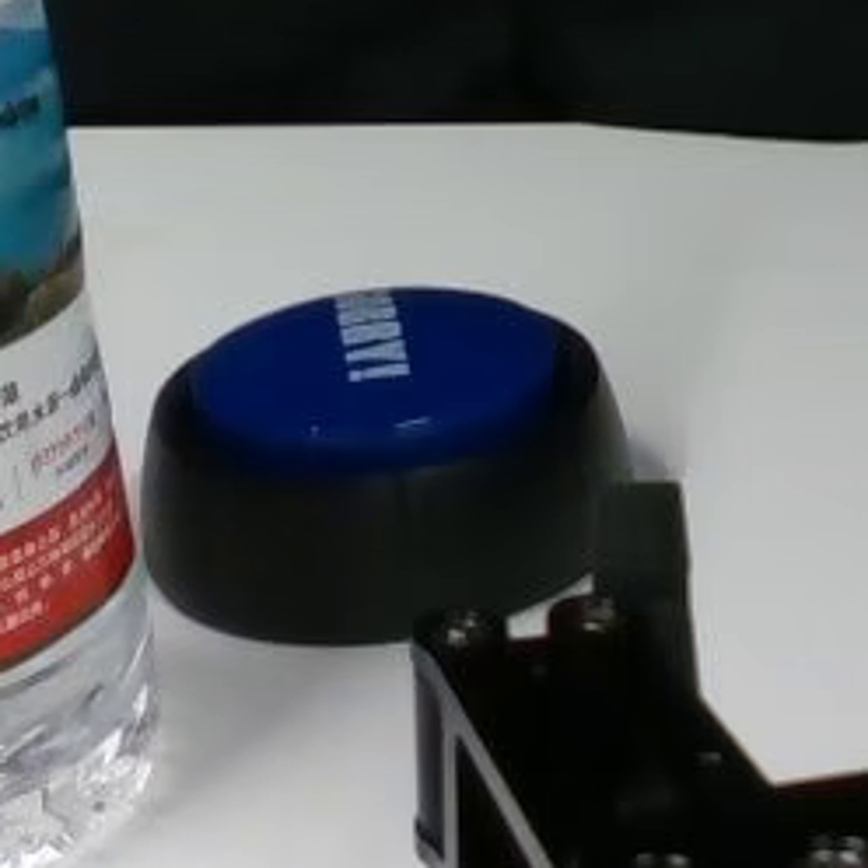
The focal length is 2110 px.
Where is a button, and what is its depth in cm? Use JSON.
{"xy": [390, 456], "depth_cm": 34.1}
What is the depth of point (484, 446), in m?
0.346
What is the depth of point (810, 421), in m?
0.413
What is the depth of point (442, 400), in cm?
35.1
